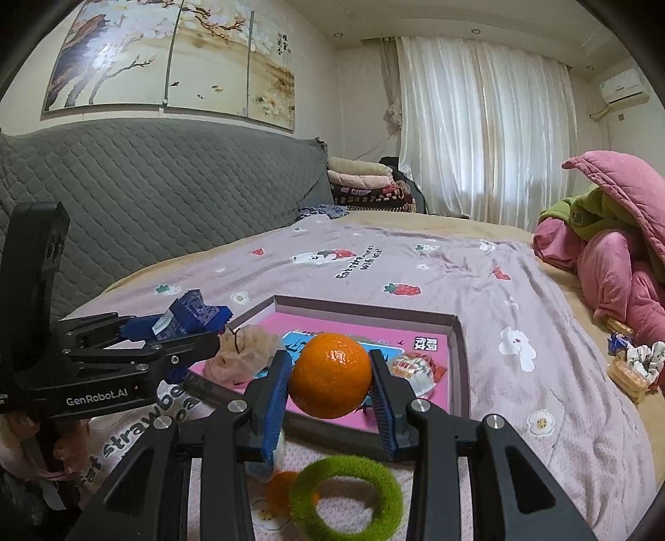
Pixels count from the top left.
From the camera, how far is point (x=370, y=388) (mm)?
102
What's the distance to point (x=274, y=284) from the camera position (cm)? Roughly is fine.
53
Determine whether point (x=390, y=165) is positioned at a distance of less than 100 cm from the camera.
No
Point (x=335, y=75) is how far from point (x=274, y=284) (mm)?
3024
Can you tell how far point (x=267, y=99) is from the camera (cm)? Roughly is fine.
137
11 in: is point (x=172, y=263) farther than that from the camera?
Yes
